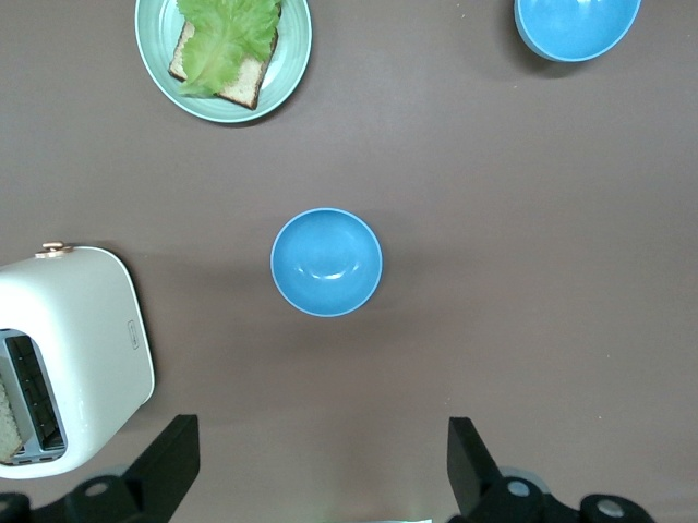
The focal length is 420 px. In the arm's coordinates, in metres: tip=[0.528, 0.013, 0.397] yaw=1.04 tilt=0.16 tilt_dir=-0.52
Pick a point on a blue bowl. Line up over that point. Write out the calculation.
Blue bowl: pixel (325, 253)
Spot straight below the gripper: (343, 239)
Offset right in the image ≈ -0.024 m
Offset up in the image ≈ -0.019 m
Image right, in the arm's axes = (cos(yaw), sin(yaw)) = (cos(1.04), sin(1.04)) = (0.506, 0.862)
Image up, in the arm's axes = (-sin(yaw), cos(yaw)) = (-0.862, 0.506)
Move = offset right × image right + offset up × image up = -0.024 × (0.506, 0.862) + (-0.019) × (-0.862, 0.506) = (0.004, -0.030) m
Goal = tip + move = (0.528, 0.013) + (0.004, -0.030) = (0.532, -0.017) m
Distance to move = √(0.004² + (-0.030)²) = 0.030 m
Lined up already (within 0.02 m)? 0.030 ≥ 0.02, so no
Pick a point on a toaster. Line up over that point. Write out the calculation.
Toaster: pixel (76, 362)
Spot straight below the gripper: (343, 239)
Offset right in the image ≈ -0.272 m
Offset up in the image ≈ -0.094 m
Image right, in the arm's axes = (cos(yaw), sin(yaw)) = (cos(1.04), sin(1.04)) = (0.506, 0.862)
Image up, in the arm's axes = (-sin(yaw), cos(yaw)) = (-0.862, 0.506)
Move = offset right × image right + offset up × image up = -0.272 × (0.506, 0.862) + (-0.094) × (-0.862, 0.506) = (-0.057, -0.282) m
Goal = tip + move = (0.528, 0.013) + (-0.057, -0.282) = (0.471, -0.269) m
Distance to move = √((-0.057)² + (-0.282)²) = 0.288 m
Lined up already (within 0.02 m)? 0.288 ≥ 0.02, so no
